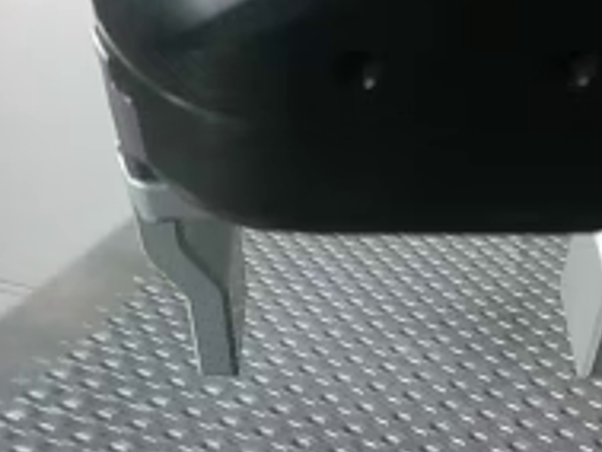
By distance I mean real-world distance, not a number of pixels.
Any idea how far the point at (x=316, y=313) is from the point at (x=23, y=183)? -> approx. 129.0 cm
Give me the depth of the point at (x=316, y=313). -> approx. 57.9 cm
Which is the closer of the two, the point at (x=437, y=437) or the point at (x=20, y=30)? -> the point at (x=437, y=437)
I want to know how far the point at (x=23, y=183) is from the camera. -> approx. 176.0 cm
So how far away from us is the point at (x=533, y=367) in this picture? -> approx. 53.2 cm
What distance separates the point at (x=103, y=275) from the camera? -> approx. 61.3 cm
